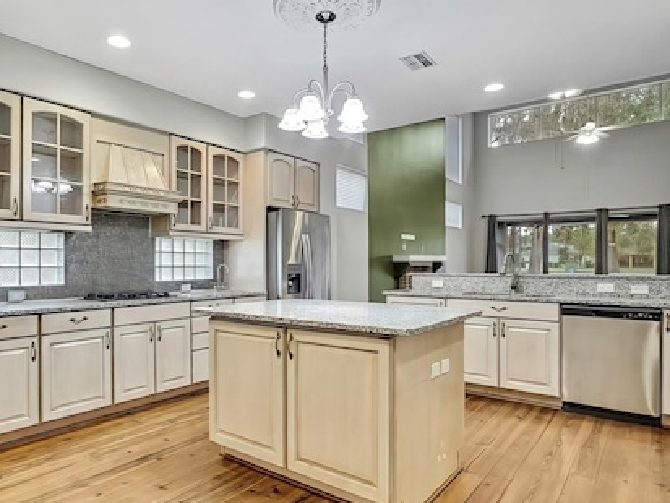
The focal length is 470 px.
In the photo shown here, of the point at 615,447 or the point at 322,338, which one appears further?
the point at 615,447

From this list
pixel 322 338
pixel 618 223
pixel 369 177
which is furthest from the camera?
pixel 618 223

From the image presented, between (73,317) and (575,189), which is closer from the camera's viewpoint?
(73,317)

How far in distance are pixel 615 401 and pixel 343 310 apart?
2540 mm

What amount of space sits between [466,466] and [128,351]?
8.36ft

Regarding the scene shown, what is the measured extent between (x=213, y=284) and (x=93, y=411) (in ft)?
6.76

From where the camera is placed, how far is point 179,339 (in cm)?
399

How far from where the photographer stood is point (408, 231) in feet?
29.9

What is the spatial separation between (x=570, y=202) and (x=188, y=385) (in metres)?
7.76

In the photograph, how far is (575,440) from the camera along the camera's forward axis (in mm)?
3433

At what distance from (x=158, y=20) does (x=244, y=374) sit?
2.36 metres

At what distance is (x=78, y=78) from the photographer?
359cm

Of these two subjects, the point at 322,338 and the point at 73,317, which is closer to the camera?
the point at 322,338

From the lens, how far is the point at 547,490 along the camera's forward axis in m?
2.63

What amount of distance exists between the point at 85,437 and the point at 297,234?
2.91m

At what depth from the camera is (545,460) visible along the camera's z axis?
306 cm

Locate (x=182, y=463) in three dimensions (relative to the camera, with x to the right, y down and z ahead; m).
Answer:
(-0.93, 1.29, 2.75)

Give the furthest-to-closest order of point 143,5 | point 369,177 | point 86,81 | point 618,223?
point 618,223 > point 369,177 > point 86,81 > point 143,5

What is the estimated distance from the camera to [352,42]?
344 cm

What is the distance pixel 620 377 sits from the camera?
152 inches

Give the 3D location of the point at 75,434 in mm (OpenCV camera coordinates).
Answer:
(-1867, 1313, 3164)

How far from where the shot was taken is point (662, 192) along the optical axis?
8465mm

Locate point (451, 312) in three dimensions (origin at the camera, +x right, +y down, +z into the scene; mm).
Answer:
(620, 334, 2653)
